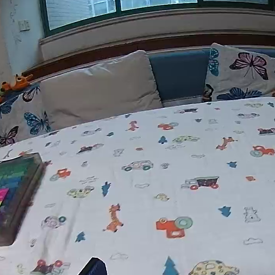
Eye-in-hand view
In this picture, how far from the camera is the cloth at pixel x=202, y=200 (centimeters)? approx. 30.8 centimeters
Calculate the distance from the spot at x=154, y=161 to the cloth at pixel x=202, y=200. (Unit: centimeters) approx. 13.0 centimeters
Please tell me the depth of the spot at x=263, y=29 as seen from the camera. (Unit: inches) approx. 69.1 inches
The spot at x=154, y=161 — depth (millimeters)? approx. 416 millimeters
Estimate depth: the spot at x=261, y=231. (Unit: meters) approx. 0.237 meters
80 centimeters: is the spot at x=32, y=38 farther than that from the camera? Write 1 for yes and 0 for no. 1
